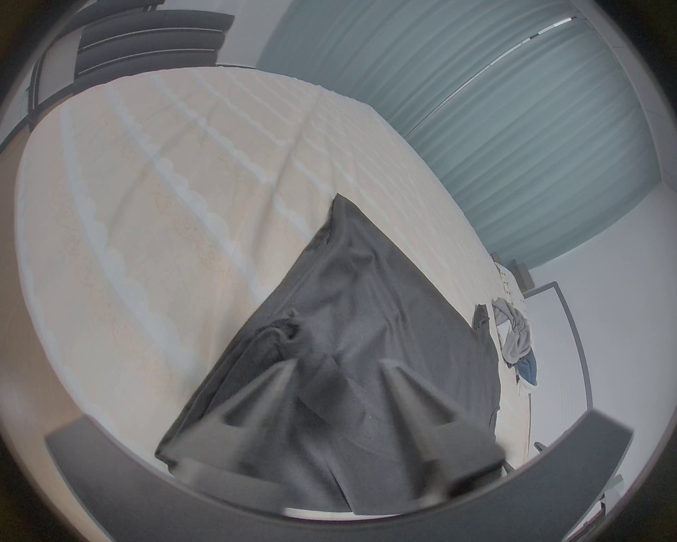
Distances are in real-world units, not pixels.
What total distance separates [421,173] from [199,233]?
85.5 centimetres

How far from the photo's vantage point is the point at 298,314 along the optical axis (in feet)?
0.421

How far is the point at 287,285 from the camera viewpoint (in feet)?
0.452

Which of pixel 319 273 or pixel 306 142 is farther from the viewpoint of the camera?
pixel 306 142

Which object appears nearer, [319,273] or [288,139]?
[319,273]

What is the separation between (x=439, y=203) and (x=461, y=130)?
3.163ft

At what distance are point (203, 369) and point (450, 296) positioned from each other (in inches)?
15.03

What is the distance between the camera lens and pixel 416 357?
0.539ft

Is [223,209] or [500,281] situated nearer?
[223,209]

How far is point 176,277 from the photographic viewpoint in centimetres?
9.4

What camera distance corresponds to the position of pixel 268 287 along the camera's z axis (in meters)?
0.133

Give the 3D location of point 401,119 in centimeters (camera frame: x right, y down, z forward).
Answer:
(47.7, -114.5, 108.7)

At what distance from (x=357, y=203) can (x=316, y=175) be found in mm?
69

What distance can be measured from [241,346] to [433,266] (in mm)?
335

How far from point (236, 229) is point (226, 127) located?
0.159m

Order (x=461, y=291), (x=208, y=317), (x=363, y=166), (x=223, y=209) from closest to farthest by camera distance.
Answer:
(x=208, y=317) < (x=223, y=209) < (x=363, y=166) < (x=461, y=291)

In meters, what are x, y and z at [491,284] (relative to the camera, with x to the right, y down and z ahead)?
(0.724, 0.061, 0.705)

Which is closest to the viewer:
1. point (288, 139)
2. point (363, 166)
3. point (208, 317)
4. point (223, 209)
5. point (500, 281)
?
point (208, 317)

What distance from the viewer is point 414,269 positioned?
0.251 meters

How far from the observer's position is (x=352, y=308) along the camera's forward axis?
163 mm

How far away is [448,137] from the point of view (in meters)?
1.031

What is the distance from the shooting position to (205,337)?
9.3 centimetres

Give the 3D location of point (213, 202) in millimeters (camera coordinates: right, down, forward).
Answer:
(-103, -57, 128)
